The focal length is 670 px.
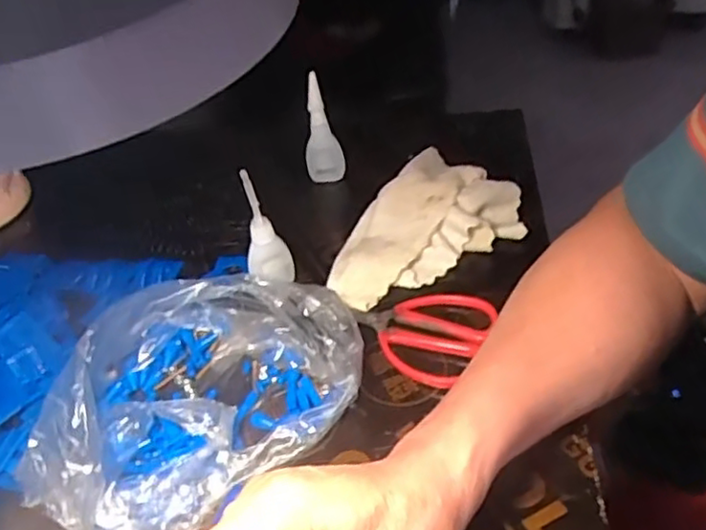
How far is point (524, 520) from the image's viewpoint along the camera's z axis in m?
0.373

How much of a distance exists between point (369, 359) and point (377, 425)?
0.057m

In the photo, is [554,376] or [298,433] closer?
[554,376]

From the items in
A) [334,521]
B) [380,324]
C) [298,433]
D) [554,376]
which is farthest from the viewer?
[380,324]

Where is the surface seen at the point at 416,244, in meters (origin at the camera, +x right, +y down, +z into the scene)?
(0.050, -0.016, 0.531)

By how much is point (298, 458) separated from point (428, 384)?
0.328 feet

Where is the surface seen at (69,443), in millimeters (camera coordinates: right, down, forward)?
(-161, 101, 381)

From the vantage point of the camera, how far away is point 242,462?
1.357 feet

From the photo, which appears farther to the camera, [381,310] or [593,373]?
[381,310]

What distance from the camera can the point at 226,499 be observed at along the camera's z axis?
15.42 inches

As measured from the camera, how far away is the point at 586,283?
0.411m

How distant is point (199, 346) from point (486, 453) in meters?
0.239

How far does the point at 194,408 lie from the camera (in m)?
0.429

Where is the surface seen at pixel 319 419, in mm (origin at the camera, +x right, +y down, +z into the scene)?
(-21, 97, 419)

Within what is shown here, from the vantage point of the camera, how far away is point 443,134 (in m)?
0.685

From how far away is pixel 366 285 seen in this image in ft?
1.707

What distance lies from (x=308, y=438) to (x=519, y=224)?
0.258 metres

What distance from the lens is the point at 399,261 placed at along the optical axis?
527mm

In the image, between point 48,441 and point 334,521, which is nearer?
point 334,521

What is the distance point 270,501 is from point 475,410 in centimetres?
12.2

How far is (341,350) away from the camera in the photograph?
1.460 ft

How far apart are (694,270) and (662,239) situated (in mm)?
25

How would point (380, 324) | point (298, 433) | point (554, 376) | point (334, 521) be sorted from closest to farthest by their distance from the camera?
point (334, 521) < point (554, 376) < point (298, 433) < point (380, 324)
